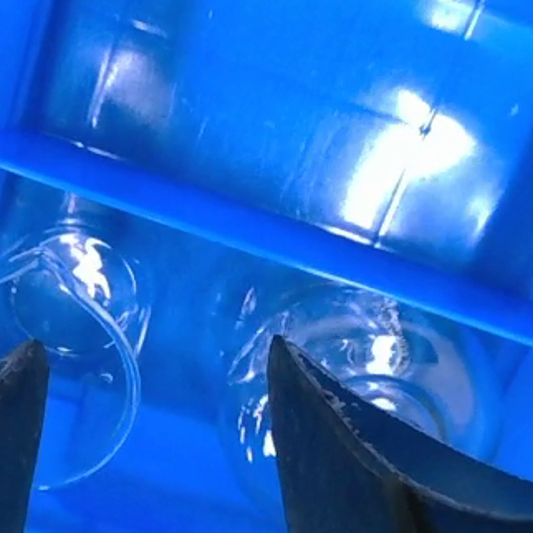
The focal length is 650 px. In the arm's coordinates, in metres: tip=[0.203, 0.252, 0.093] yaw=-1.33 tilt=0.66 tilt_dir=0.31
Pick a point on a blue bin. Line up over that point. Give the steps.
Blue bin: at (411, 83)
Where the gripper would land: (172, 278)
Offset right in the image: about 0.075 m
Offset up in the image: about 0.065 m
Image right, in the arm's axes = (cos(yaw), sin(yaw)) = (cos(-1.33), sin(-1.33)) = (0.238, -0.971)
Image up, in the arm's axes = (-sin(yaw), cos(yaw)) = (0.971, 0.238)
Move = offset right * image right + offset up * image up = 0.075 * (0.238, -0.971) + 0.065 * (0.971, 0.238) = (0.081, -0.057) m
New position = tip + move = (0.203, 0.252) + (0.081, -0.057) = (0.284, 0.195) m
Length of the move = sqrt(0.081^2 + (-0.057)^2) = 0.099 m
Lined up before moving (within 0.02 m)? 0.099 >= 0.02, so no
